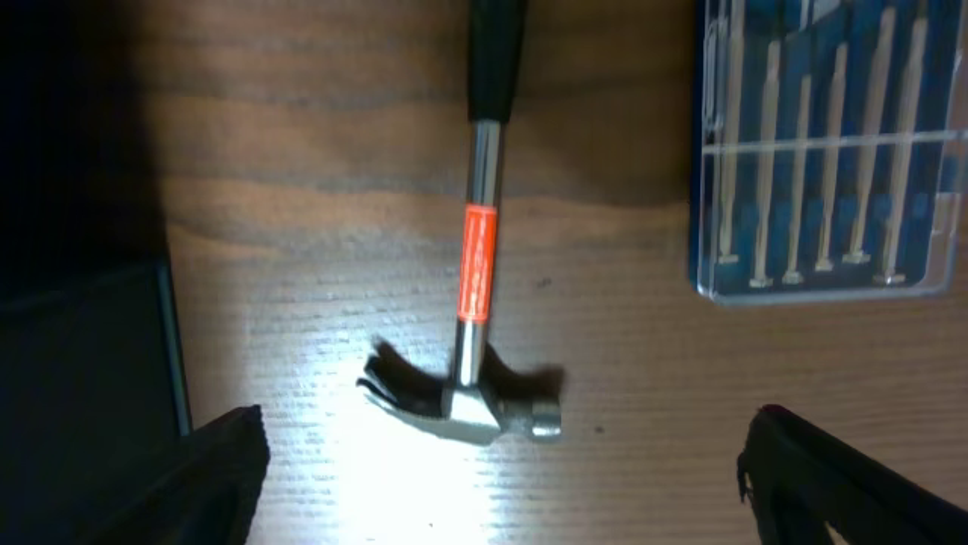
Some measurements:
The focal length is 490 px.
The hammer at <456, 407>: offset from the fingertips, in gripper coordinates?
left 0.008 m, down 0.033 m, forward 0.052 m
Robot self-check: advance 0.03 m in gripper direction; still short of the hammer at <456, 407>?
yep
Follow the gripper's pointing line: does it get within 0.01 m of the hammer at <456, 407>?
nope
